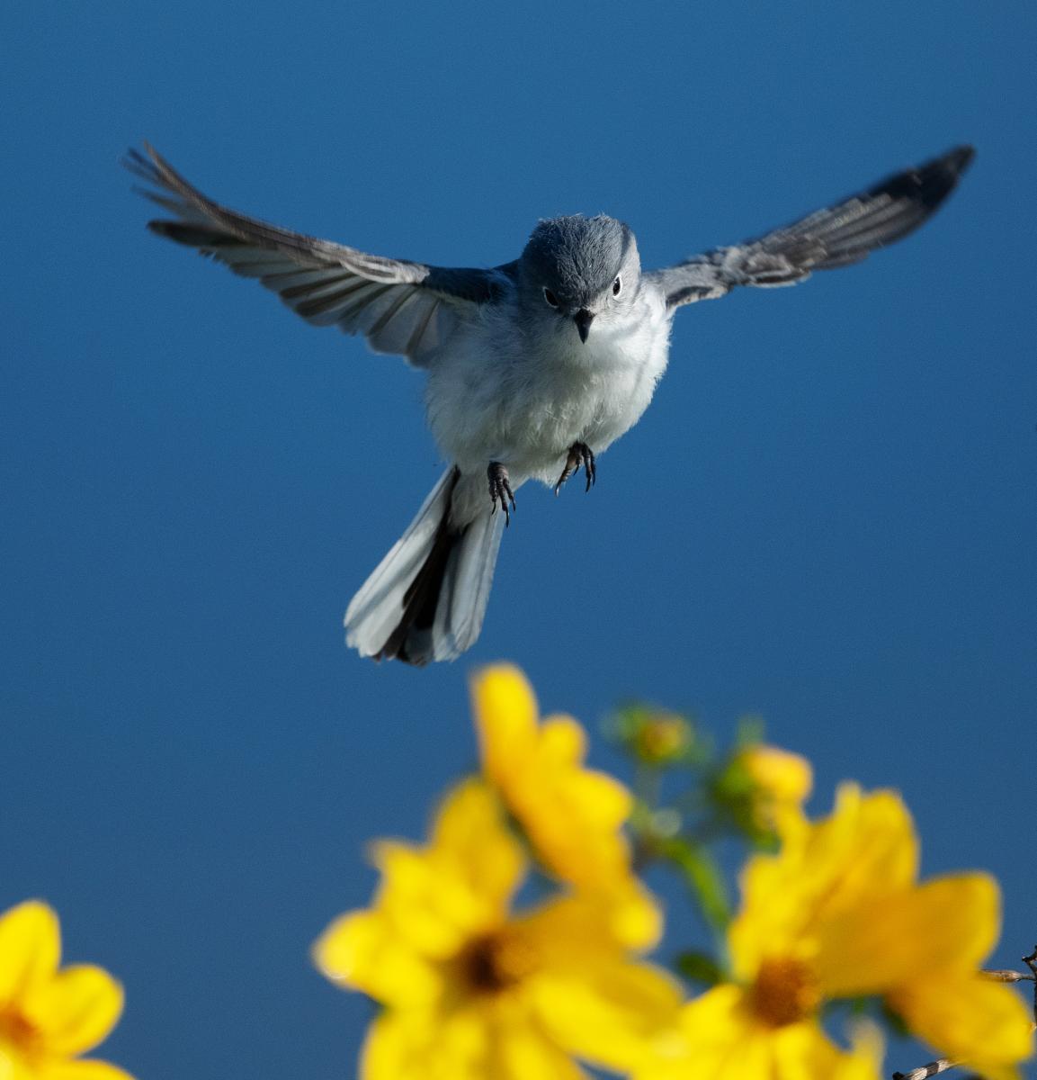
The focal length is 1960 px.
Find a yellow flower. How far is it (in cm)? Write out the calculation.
Position in the image: (560, 798)
Edges: (480, 670), (651, 945)
Size in the image = √((651 − 480)² + (945 − 670)²) = 324 px
Actual size ≈ 5.0 cm
Depth = focal length × actual size ÷ size in the image = 1960 × 5.0 ÷ 324 = 30.2 cm
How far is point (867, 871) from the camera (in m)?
0.314
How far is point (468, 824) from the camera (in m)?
0.303
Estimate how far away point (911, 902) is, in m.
0.316
